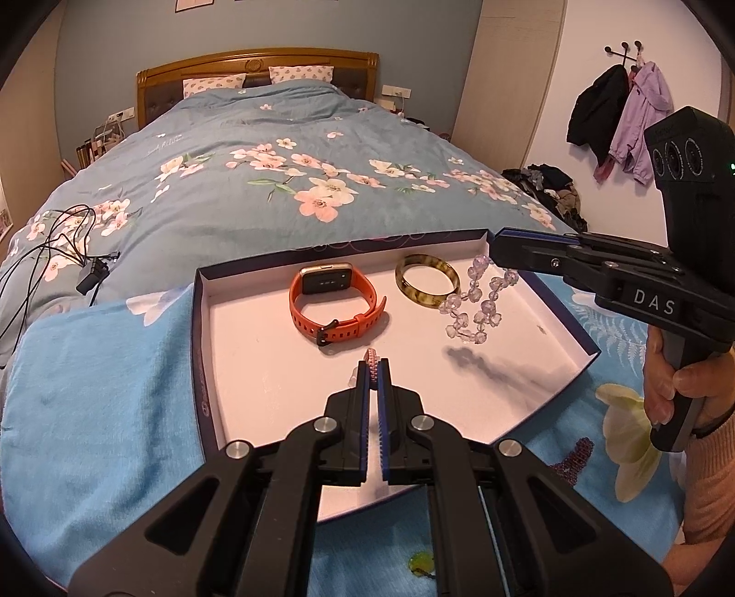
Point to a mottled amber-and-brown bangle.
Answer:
(427, 284)

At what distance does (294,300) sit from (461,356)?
134 mm

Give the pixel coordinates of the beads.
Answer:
(478, 302)

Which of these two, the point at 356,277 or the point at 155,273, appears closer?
the point at 356,277

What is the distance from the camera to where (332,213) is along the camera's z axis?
43.6 centimetres

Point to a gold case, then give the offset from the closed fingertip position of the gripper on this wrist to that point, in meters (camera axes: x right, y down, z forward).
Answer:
[326, 280], offset (-0.034, -0.047, 0.090)

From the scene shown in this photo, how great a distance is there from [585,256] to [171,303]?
27.8cm

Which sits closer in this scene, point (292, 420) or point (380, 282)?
point (292, 420)

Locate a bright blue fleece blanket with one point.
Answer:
(97, 404)

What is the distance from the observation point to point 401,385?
183mm

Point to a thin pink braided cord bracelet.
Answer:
(371, 362)

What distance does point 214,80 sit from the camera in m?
1.202

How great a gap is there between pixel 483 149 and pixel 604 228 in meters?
1.221

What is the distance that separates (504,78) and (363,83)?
110.5 cm

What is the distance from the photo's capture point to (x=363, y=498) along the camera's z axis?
126mm

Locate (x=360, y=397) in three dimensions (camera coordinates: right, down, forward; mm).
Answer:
(-4, 35, 93)

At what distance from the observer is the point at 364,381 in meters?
0.103

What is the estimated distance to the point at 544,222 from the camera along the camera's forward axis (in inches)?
26.08

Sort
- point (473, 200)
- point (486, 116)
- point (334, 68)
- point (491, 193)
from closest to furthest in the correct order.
point (473, 200)
point (491, 193)
point (334, 68)
point (486, 116)

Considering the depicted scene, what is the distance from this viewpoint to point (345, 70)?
5.022ft

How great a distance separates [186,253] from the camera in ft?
1.069

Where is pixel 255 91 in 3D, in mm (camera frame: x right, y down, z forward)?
(-705, -1250, 1288)
